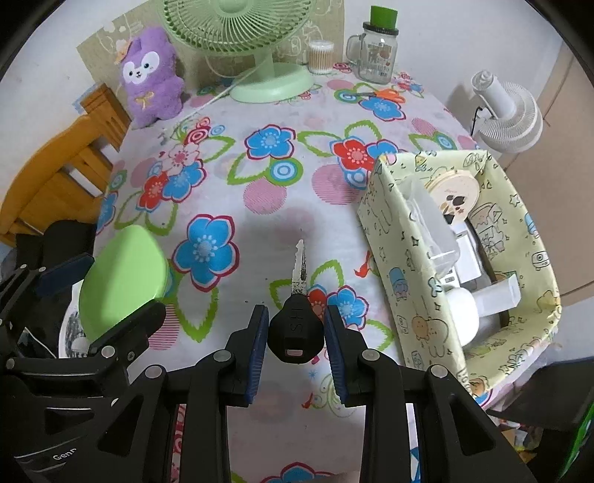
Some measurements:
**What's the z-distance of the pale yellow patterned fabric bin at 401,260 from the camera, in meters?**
approx. 0.159 m

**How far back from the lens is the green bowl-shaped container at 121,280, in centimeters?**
approx. 11.6 cm

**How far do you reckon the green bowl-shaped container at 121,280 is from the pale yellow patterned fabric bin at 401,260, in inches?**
approx. 7.8 in

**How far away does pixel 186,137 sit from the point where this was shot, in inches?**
approx. 13.1 in

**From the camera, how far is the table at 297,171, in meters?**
approx. 0.282 m

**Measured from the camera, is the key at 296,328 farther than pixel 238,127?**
no

